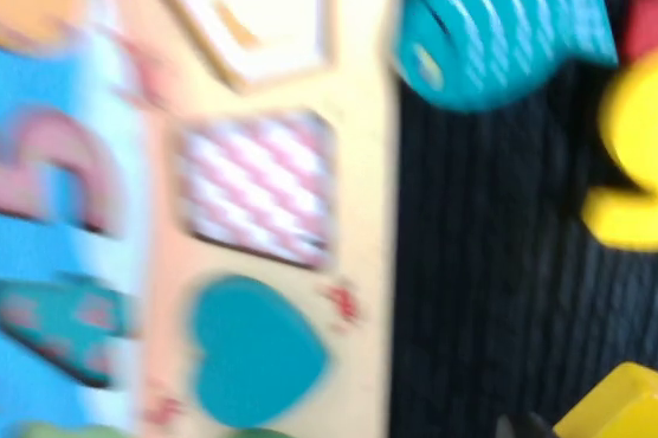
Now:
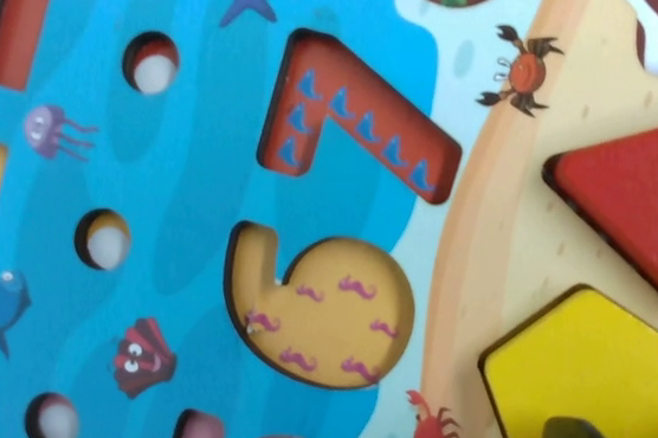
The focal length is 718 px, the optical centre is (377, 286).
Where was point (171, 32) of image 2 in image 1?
out of view
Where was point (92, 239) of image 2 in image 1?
out of view
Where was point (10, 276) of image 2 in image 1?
out of view
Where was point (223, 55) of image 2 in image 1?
out of view
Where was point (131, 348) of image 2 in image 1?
out of view
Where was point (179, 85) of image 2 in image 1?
out of view
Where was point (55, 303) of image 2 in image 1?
out of view
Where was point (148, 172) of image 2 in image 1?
out of view
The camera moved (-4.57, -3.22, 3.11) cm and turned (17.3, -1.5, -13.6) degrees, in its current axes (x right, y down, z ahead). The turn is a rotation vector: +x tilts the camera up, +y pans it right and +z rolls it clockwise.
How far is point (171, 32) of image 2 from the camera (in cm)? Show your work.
Same point in image 1: out of view, so can't triangulate
Depth by eye ≈ 14.7 cm
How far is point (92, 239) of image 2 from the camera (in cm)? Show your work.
Same point in image 1: out of view, so can't triangulate
Depth by eye ≈ 15.1 cm
